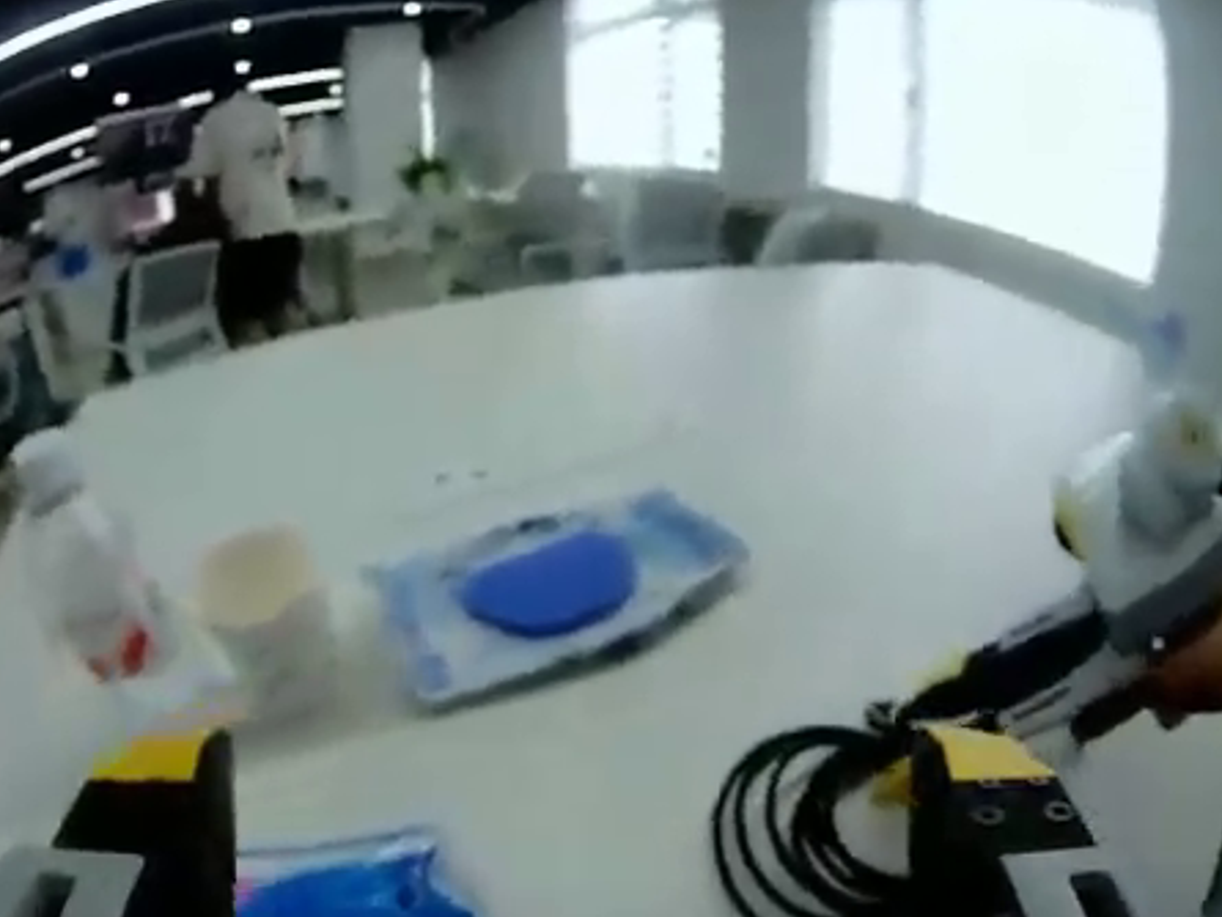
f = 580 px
> Which object has the greater depth, the blue disc located at (564, 586) or the paper cup? Answer in a sentence.
I think the blue disc.
> What is the true 3D distance from the paper cup located at (259, 594) to the blue disc located at (564, 586)? Tell me briefly.
Roughly 17.3 centimetres in a straight line.
> Give the true size of the blue disc located at (564, 586) along its longest axis. Answer in a sentence.
I'd put the blue disc located at (564, 586) at 10.3 centimetres.
